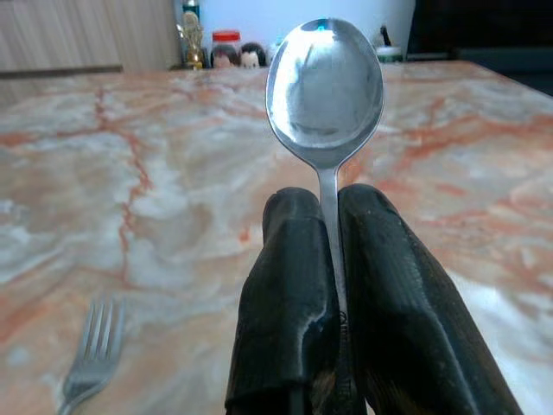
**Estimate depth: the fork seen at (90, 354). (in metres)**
around 0.19 metres

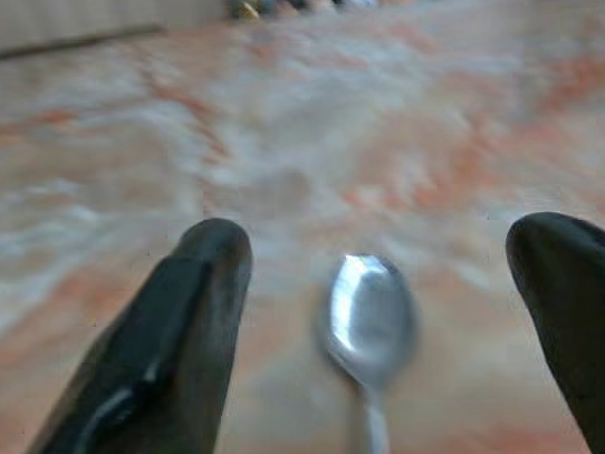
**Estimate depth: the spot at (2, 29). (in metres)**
around 0.90 metres

